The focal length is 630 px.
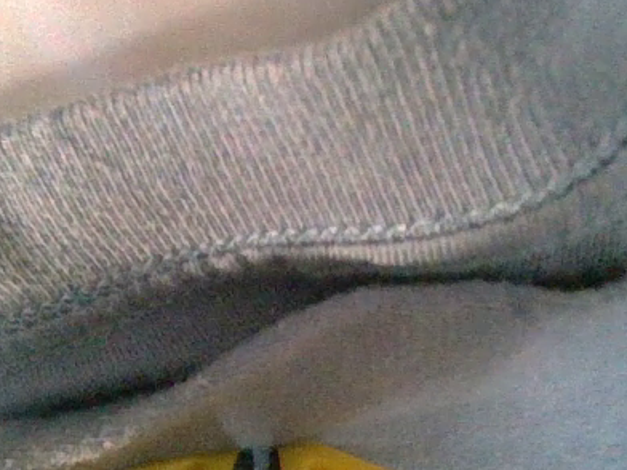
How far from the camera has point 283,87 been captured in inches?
3.15

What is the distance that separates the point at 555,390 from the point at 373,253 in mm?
40

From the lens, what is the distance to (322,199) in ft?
0.284

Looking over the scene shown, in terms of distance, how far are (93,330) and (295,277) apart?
30mm

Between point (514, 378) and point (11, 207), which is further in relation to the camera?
point (514, 378)

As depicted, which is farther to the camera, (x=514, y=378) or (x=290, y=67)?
(x=514, y=378)

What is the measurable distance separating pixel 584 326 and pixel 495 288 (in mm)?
16

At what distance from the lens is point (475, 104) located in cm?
8.3

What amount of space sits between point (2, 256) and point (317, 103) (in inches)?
1.82

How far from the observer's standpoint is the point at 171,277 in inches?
3.41

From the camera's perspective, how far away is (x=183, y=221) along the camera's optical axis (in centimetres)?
8.5

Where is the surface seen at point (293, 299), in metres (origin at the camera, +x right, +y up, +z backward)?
(-0.003, -0.009, -0.092)

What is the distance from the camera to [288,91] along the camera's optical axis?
8.0cm

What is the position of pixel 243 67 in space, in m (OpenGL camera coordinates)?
(-0.009, 0.021, -0.079)

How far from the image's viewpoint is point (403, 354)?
0.301ft

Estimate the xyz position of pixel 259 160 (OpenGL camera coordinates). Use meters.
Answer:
(-0.007, 0.010, -0.084)

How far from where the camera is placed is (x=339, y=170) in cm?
8.5

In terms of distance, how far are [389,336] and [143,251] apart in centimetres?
3.7

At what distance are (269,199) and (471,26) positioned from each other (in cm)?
3.4

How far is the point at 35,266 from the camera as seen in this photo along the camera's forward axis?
0.268 ft
